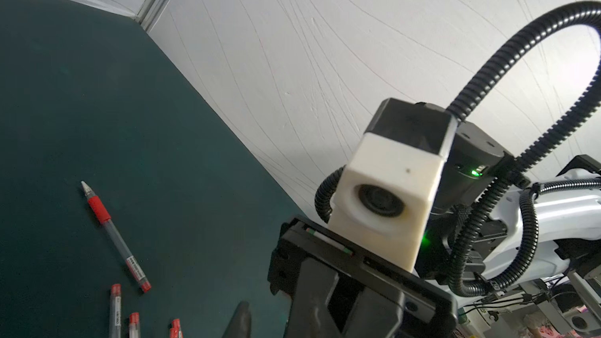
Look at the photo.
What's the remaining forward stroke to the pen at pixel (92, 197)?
Around 184 mm.
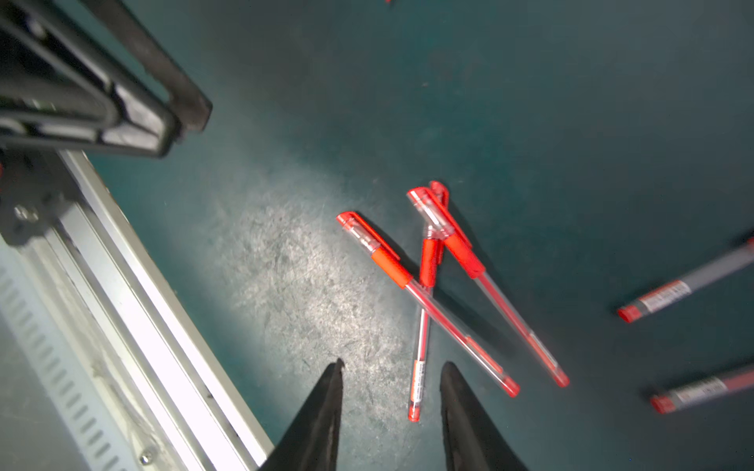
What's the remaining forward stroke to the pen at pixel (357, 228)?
Around 104 mm.
